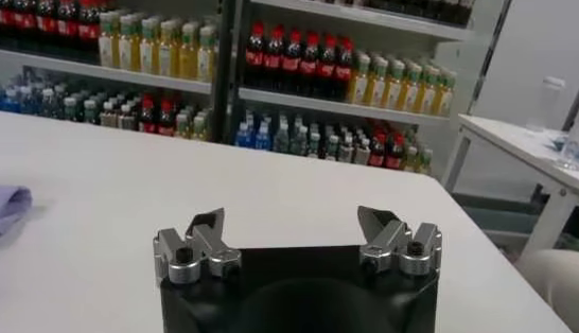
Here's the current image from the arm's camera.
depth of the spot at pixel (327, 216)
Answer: Approximately 47.2 centimeters
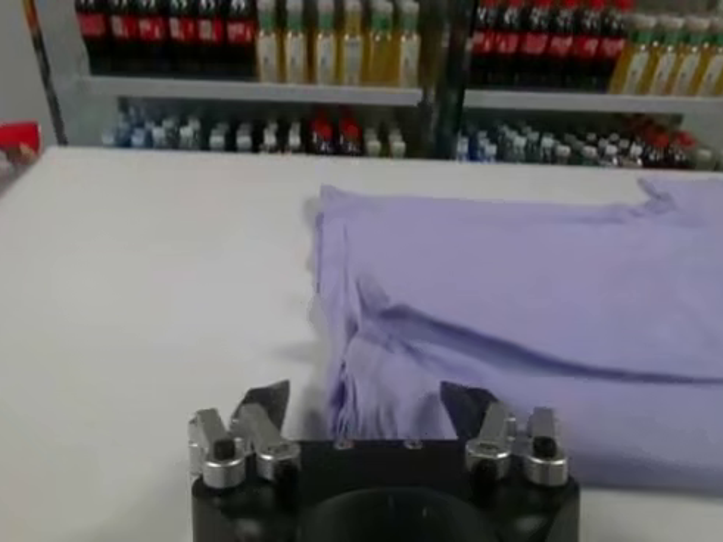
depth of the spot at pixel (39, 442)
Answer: Approximately 22.0 centimeters
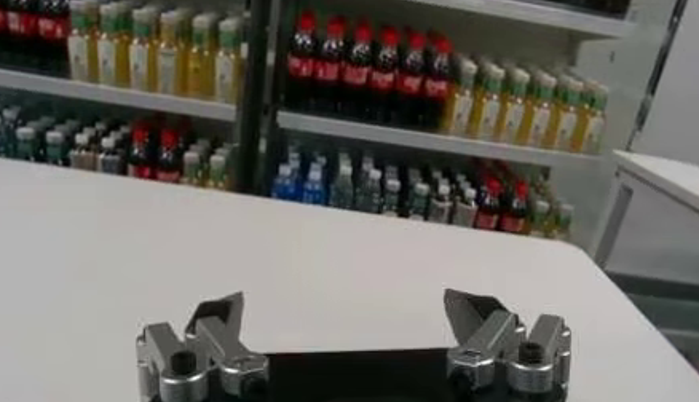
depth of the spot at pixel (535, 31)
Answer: Approximately 167.8 centimeters
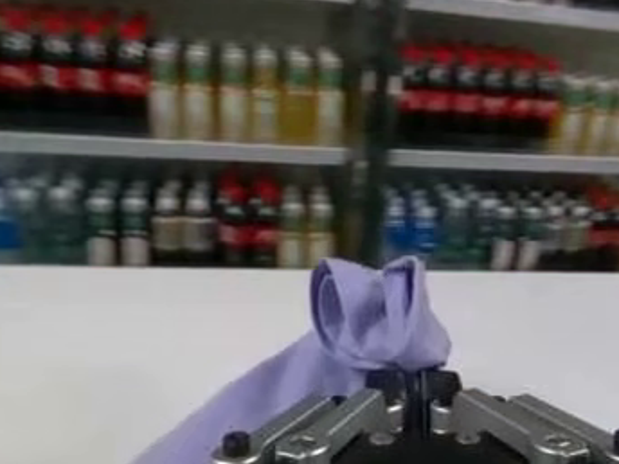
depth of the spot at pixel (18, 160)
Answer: Approximately 159.8 centimeters
